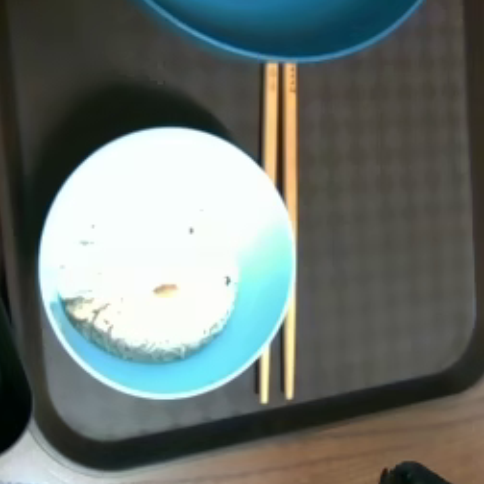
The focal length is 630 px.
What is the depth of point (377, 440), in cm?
38.3
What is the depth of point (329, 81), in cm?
35.2
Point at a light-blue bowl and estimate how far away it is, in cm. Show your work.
Position in the image: (168, 168)
Edges: (167, 129), (167, 398)
Apparent size = 398 - 129 = 269 px
True size ~ 12.2 cm
Distance from the camera = focal length * true size / apparent size = 630 * 12.2 / 269 = 28.6 cm
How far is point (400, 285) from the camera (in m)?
0.377
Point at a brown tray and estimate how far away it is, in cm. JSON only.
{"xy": [98, 75], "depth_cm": 30.9}
